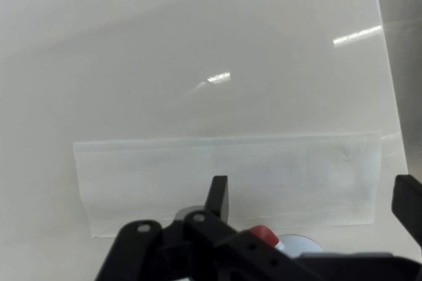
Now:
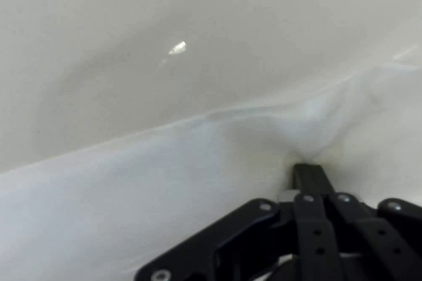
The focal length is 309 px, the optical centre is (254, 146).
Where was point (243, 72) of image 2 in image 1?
[267, 86]
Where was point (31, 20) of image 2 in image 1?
[154, 27]
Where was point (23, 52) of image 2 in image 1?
[143, 44]
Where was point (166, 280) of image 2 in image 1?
on the gripper
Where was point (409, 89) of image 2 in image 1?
[373, 123]
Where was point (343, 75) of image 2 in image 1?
[330, 103]
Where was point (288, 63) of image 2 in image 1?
[297, 87]
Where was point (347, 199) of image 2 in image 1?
on the gripper
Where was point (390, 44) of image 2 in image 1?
[363, 90]
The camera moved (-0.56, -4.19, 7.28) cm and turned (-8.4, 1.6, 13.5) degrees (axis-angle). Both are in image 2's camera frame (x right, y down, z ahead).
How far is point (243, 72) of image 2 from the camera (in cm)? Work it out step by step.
Match in image 1: (267, 86)
Lens distortion: small
Corrected for the turn = (267, 86) rotated by (8.4, -1.6, -13.5) degrees = (238, 37)
Parallax in y = 37 − 72 = -35 px
Pixels from centre = 37 − 146 = -109 px
Depth = (focal length × move down − pixels from centre × move ahead) ÷ parallax = (309 × (-4.19) − (-109) × 7.28) ÷ (-35) = (-1294.71 − (-793.52)) ÷ (-35) = -501.19 ÷ (-35) = 14.3 cm
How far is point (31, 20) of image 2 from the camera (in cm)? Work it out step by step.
Match in image 1: (154, 27)
Lens distortion: small
Corrected for the turn = (154, 27) rotated by (8.4, -1.6, -13.5) degrees = (105, 1)
Parallax in x = 105 − 31 = 74 px
Pixels from centre = 105 − 254 = -149 px
Depth = (focal length × move right − pixels from centre × move ahead) ÷ parallax = (309 × (-0.56) − (-149) × 7.28) ÷ 74 = (-173.04 − (-1084.72)) ÷ 74 = 911.68 ÷ 74 = 12.3 cm
